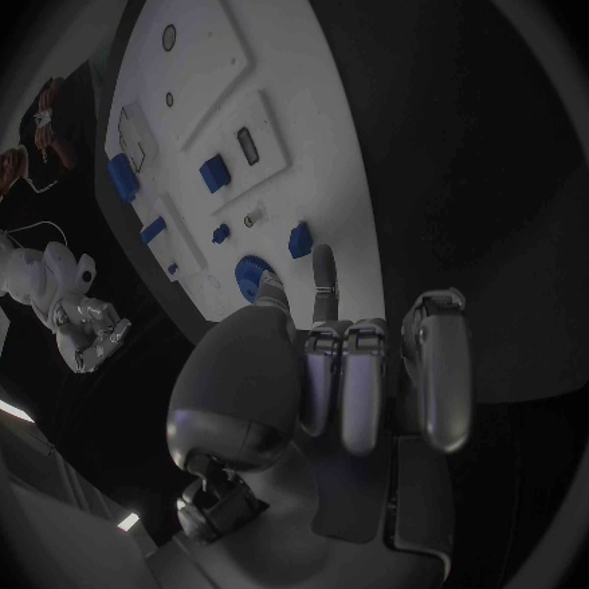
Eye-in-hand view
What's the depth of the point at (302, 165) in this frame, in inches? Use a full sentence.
In this image, the depth of the point at (302, 165) is roughly 5 inches.

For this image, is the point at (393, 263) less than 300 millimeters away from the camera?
yes

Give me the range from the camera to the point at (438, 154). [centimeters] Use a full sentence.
The camera is separated from the point at (438, 154) by 8 centimeters.

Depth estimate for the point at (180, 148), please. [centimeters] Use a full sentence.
The distance from the camera to the point at (180, 148) is 14 centimeters.

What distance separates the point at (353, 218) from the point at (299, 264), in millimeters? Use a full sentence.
Between the point at (353, 218) and the point at (299, 264), the distance is 70 millimeters.

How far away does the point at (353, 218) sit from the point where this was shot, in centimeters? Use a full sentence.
The camera is separated from the point at (353, 218) by 13 centimeters.

